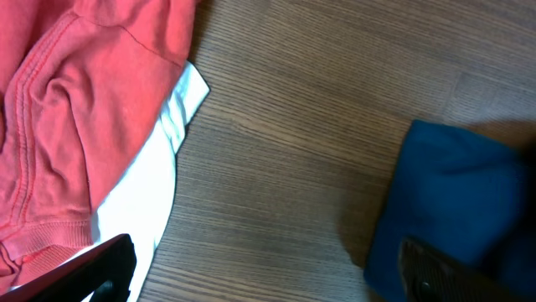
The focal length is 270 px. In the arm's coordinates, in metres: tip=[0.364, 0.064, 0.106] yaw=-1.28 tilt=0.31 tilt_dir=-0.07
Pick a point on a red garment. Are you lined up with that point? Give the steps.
Red garment: at (94, 53)
Where the gripper would land: (249, 170)
Gap right in the image ~ -0.098 m
Gap up in the image ~ 0.080 m
Image right, in the arm's axes = (cos(yaw), sin(yaw)) = (cos(-1.28), sin(-1.28)) = (0.287, -0.958)
Image up, in the arm's axes = (-sin(yaw), cos(yaw)) = (0.958, 0.287)
Move = gap right * image right + gap up * image up = -0.098 * (0.287, -0.958) + 0.080 * (0.958, 0.287) = (0.049, 0.117) m
Goal = tip + move = (0.364, 0.064) + (0.049, 0.117) = (0.413, 0.181) m
Length of the move = sqrt(0.049**2 + 0.117**2) = 0.127 m
Lined up (within 0.02 m)? 0.127 >= 0.02, so no
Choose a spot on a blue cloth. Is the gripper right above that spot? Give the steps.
Blue cloth: at (455, 205)
Where the gripper would land: (249, 170)
Gap right in the image ~ 0.172 m
Gap up in the image ~ -0.033 m
Image right, in the arm's axes = (cos(yaw), sin(yaw)) = (cos(-1.28), sin(-1.28)) = (0.287, -0.958)
Image up, in the arm's axes = (-sin(yaw), cos(yaw)) = (0.958, 0.287)
Move = gap right * image right + gap up * image up = 0.172 * (0.287, -0.958) + (-0.033) * (0.958, 0.287) = (0.018, -0.174) m
Goal = tip + move = (0.364, 0.064) + (0.018, -0.174) = (0.382, -0.110) m
Length of the move = sqrt(0.018**2 + (-0.174)**2) = 0.175 m
Lined up (within 0.02 m)? 0.175 >= 0.02, so no
